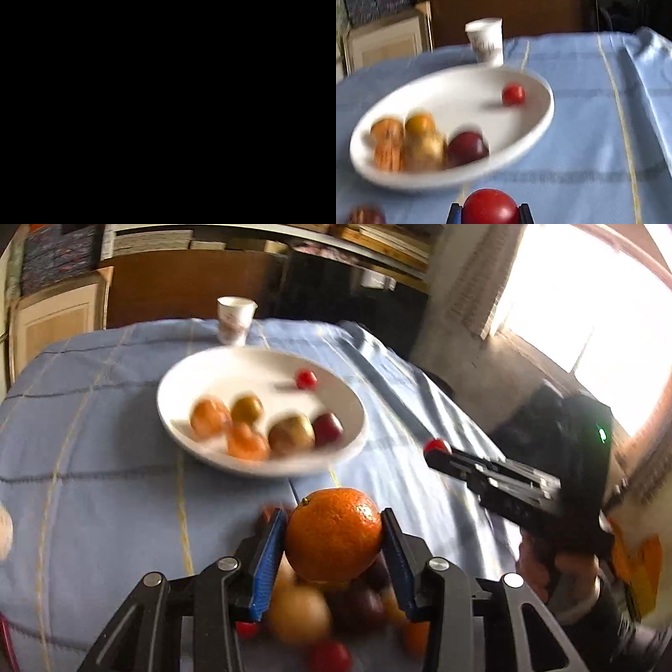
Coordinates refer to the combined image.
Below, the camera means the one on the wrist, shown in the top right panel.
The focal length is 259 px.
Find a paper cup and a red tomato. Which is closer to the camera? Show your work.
Paper cup: at (485, 40), depth ≈ 46.3 cm
Red tomato: at (490, 216), depth ≈ 11.3 cm
Depths: 11.3 < 46.3
Answer: red tomato
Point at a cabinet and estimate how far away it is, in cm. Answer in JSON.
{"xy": [510, 3], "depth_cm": 114.5}
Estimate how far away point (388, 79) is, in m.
0.57
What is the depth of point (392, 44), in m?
1.33
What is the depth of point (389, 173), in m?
0.24
